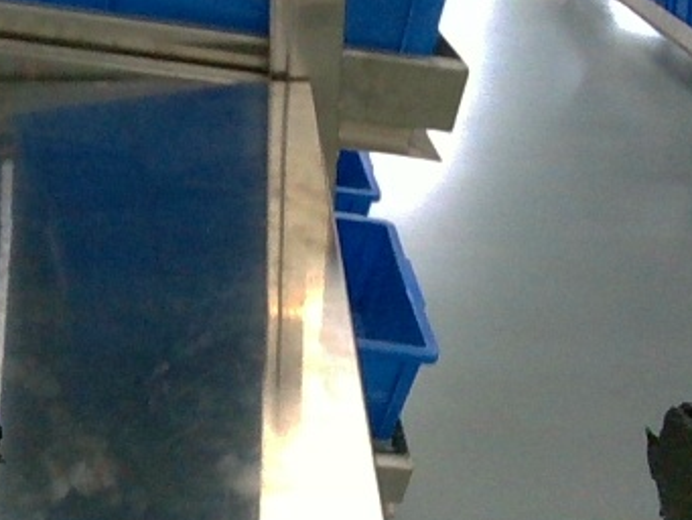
the spot at pixel (x=70, y=423) range from camera = 34.5 centimetres
closer one (the spot at pixel (x=425, y=33), the spot at pixel (x=311, y=7)) = the spot at pixel (x=311, y=7)
farther item, the spot at pixel (x=191, y=486) vs the spot at pixel (x=177, y=360) = the spot at pixel (x=177, y=360)
